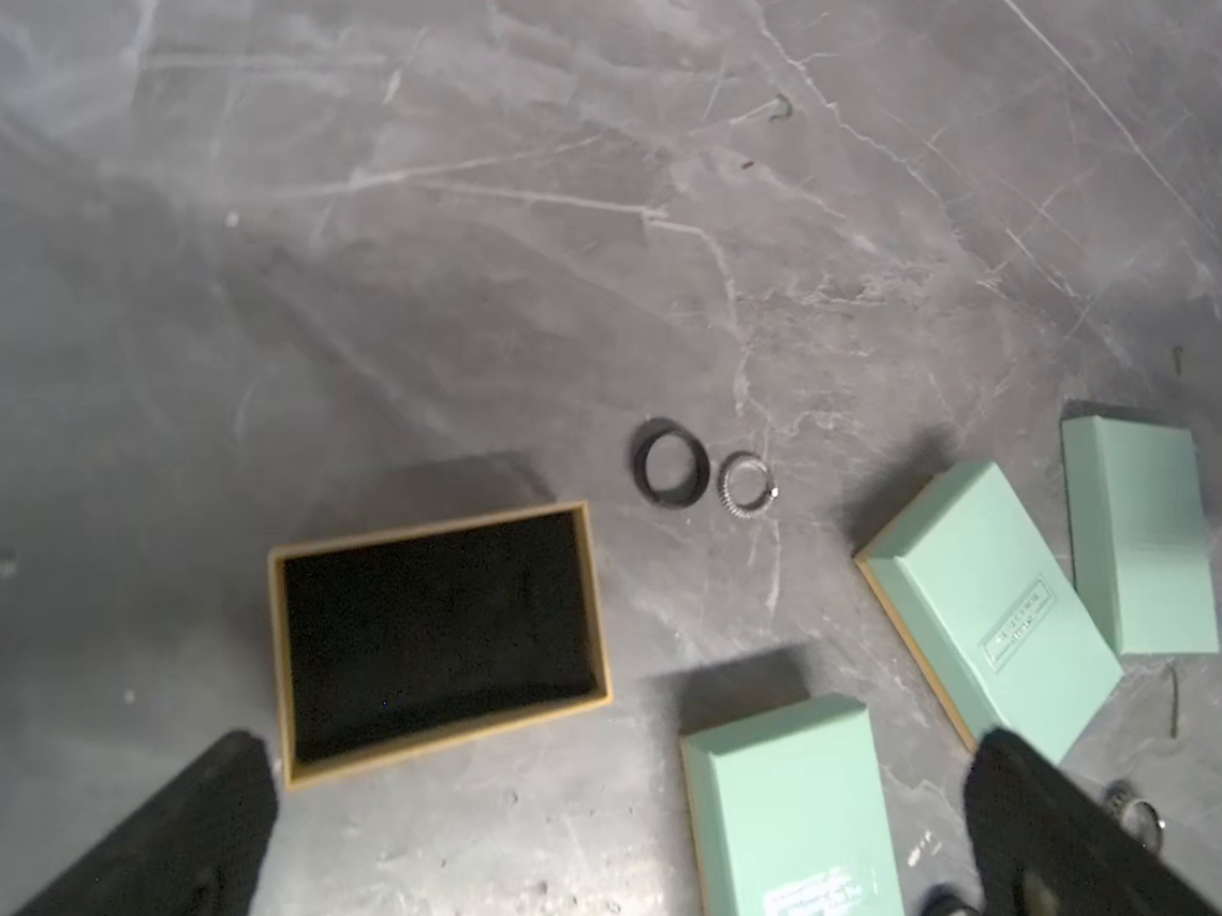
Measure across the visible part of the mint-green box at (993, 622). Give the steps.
Real span ~ 5.4 cm
Opposite edges: (922, 666), (1065, 578)
Span in the image = sqrt((1065 - 922)**2 + (666 - 578)**2) = 168 px
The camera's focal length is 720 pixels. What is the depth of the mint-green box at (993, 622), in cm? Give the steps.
Distance from the camera = focal length * real span / span in the image = 720 * 5.4 / 168 = 23.1 cm
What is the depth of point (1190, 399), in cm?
31.1
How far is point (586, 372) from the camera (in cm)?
22.3
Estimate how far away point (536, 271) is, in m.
0.22
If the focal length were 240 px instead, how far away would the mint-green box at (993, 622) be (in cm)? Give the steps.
Distance from the camera = focal length * real span / span in the image = 240 * 5.4 / 168 = 7.7 cm
